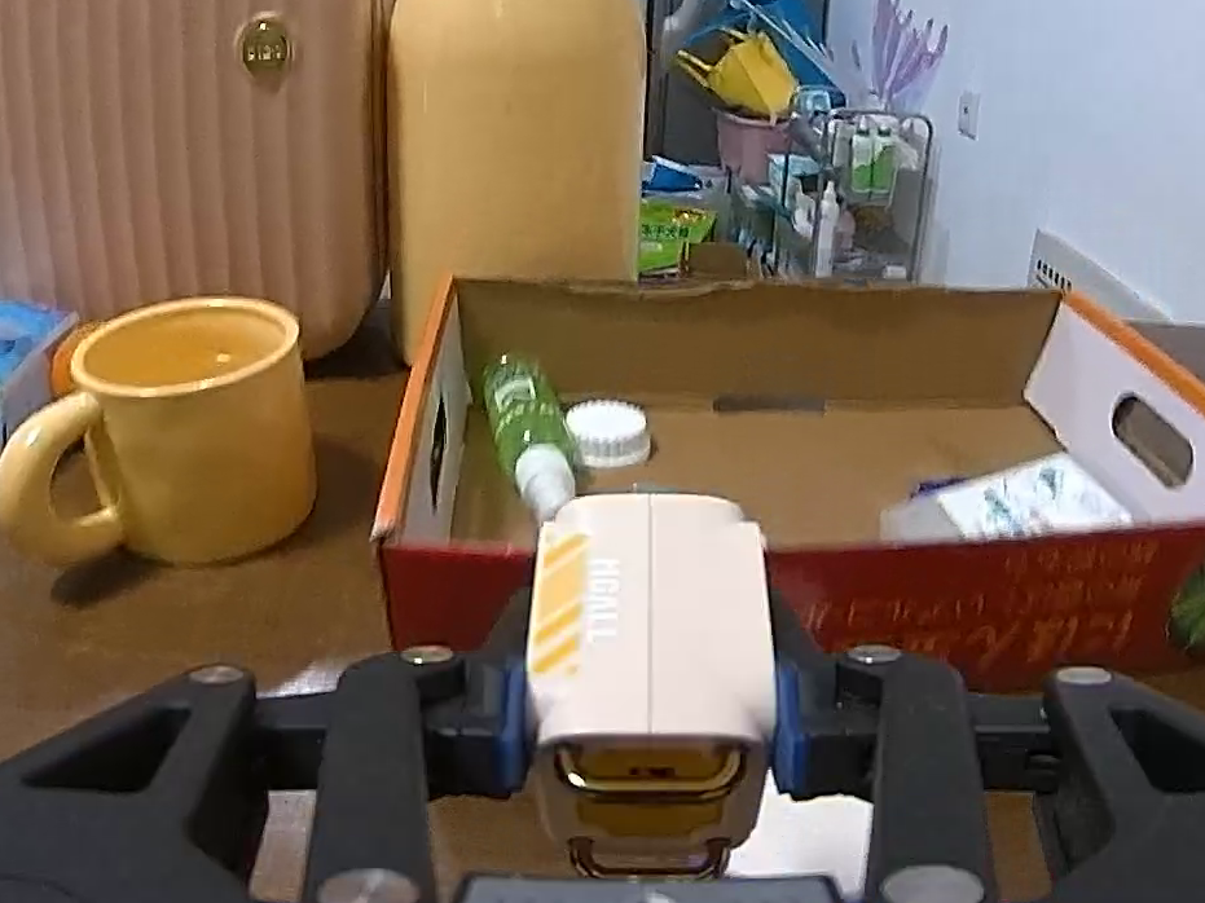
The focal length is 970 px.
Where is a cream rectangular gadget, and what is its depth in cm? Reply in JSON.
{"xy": [654, 707], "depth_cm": 10.9}
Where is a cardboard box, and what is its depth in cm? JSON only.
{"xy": [804, 402], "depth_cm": 49.6}
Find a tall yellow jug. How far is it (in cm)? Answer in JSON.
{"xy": [517, 22], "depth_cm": 44.2}
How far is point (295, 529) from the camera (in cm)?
37.0
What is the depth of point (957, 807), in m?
0.071
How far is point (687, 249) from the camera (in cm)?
246.8
